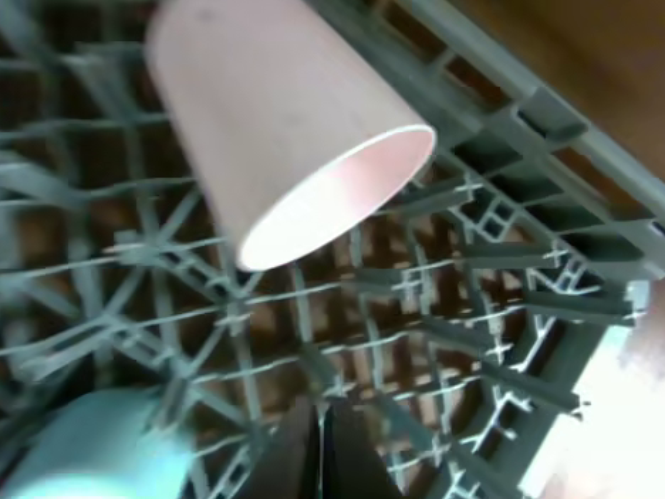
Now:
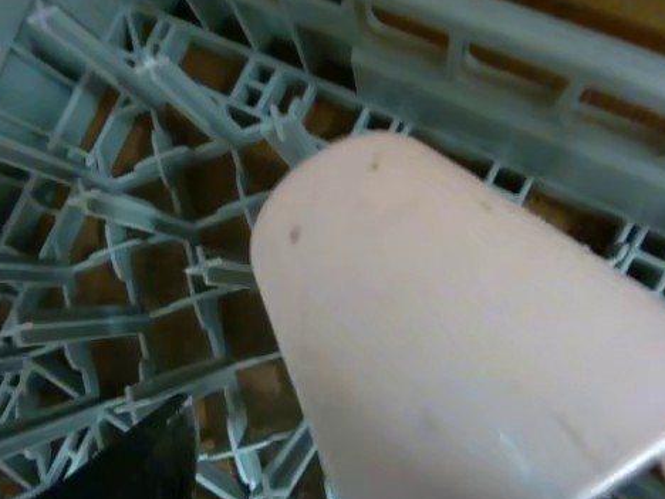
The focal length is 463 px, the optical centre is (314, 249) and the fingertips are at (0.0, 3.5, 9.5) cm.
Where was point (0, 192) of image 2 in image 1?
out of view
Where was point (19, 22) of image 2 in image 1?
out of view
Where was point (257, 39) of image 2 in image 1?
out of view
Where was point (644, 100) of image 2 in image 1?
[420, 17]
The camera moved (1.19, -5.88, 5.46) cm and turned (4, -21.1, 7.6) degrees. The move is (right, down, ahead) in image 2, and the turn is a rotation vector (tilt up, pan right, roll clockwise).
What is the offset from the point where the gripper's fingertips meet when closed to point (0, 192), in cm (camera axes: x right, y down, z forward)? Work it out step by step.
Same point in image 1: out of view, so can't triangulate
Depth ≈ 24.9 cm
Right of the camera ≈ -17.1 cm
Down from the camera ≈ -3.1 cm
From the fingertips = (right, down, depth) − fingertips = (-17.1, -3.1, 24.9) − (0.0, 3.5, 9.5) = (-17.1, -6.6, 15.4) cm
If I closed now, would that point be between the fingertips? no
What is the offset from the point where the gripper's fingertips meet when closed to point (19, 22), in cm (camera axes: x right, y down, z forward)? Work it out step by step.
Same point in image 1: out of view, so can't triangulate
Depth ≈ 21.9 cm
Right of the camera ≈ -14.2 cm
Down from the camera ≈ -10.9 cm
From the fingertips = (right, down, depth) − fingertips = (-14.2, -10.9, 21.9) − (0.0, 3.5, 9.5) = (-14.2, -14.4, 12.4) cm
If I closed now, would that point be between the fingertips? no
